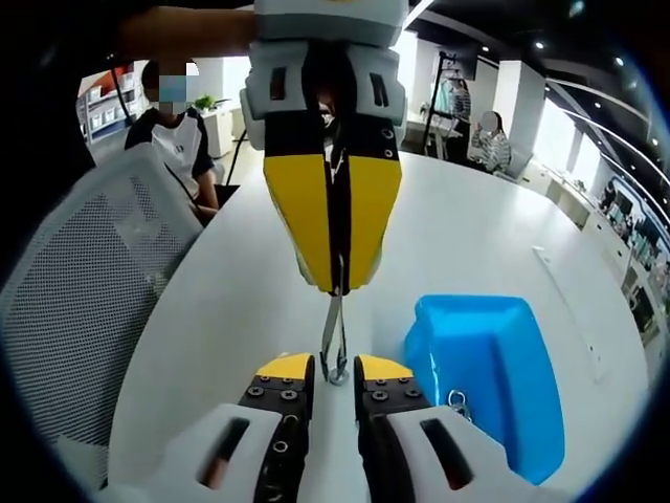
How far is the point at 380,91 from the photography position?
0.079 meters

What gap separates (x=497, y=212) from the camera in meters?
0.399

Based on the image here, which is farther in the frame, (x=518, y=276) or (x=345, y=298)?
(x=518, y=276)

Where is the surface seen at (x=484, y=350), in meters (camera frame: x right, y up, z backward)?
(0.141, -0.090, -0.163)

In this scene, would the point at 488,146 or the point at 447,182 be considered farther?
the point at 488,146

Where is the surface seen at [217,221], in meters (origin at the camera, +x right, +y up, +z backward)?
(-0.173, 0.050, -0.285)

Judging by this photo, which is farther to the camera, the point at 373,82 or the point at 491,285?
the point at 491,285

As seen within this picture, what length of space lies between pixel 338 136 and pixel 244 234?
22.2 cm

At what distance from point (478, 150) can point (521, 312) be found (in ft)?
6.912

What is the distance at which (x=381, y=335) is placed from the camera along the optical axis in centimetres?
17.9

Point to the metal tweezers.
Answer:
(335,325)

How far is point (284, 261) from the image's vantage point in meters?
0.237

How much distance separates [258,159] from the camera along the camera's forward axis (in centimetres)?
255.4

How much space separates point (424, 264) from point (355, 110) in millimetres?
211

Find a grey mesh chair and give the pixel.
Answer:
(94,274)

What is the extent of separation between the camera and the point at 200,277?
20.8 centimetres

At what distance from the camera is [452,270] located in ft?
0.811

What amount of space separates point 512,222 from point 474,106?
4053 mm

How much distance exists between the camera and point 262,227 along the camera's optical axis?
0.280m
